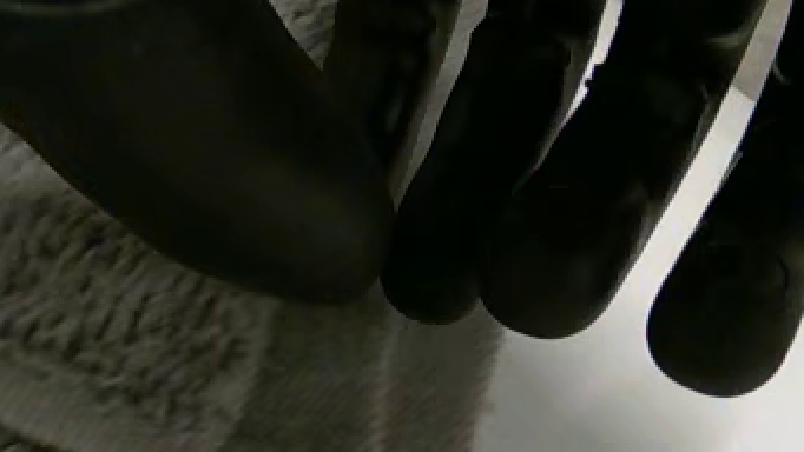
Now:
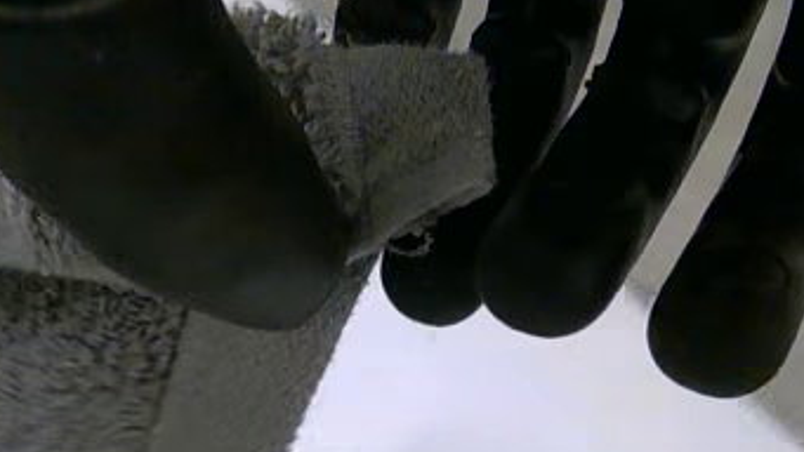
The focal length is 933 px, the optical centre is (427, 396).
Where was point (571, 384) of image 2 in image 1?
out of view
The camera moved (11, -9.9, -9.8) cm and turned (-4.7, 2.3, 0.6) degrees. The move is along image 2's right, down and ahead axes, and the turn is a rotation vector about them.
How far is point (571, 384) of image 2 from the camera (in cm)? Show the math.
In image 1: out of view, so can't triangulate
Estimated depth: about 54.1 cm
